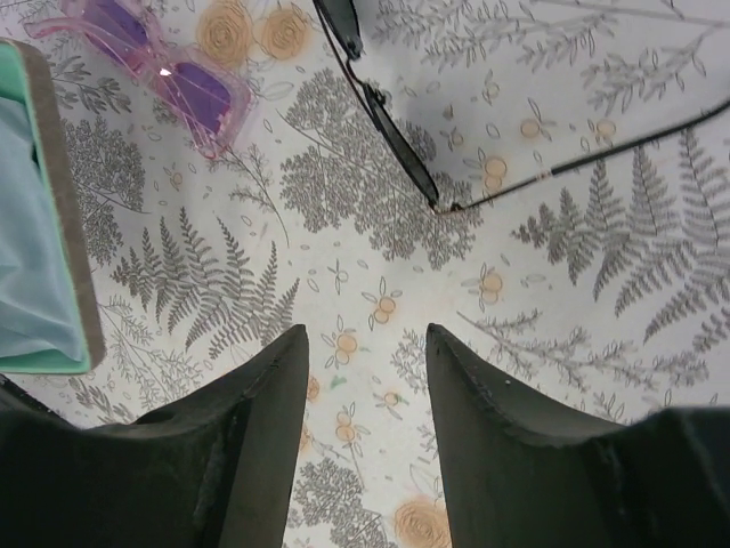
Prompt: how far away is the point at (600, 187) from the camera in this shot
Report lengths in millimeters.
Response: Approximately 213 millimeters.

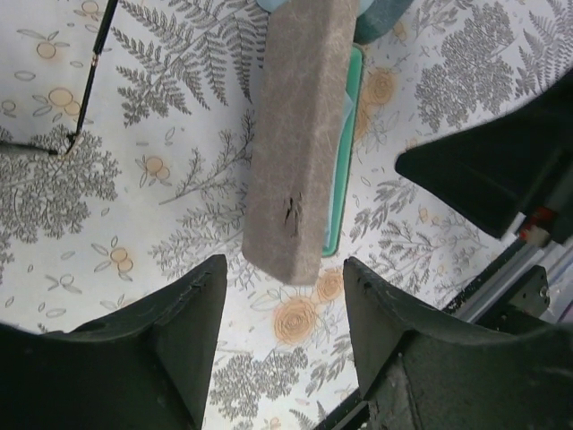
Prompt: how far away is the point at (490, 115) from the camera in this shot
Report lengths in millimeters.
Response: Approximately 362 millimeters.

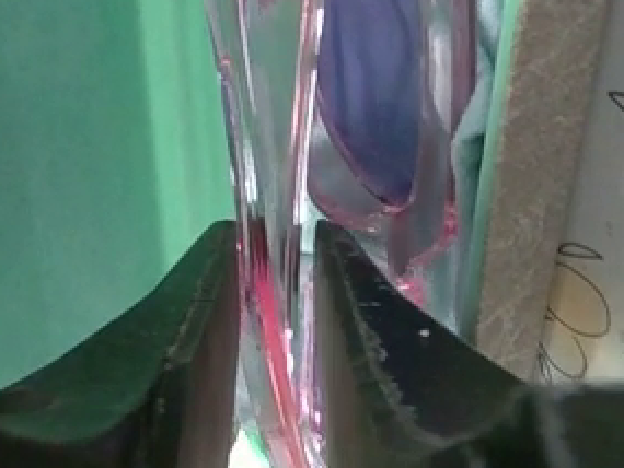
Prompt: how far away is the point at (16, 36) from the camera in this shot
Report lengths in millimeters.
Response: Approximately 116 millimeters.

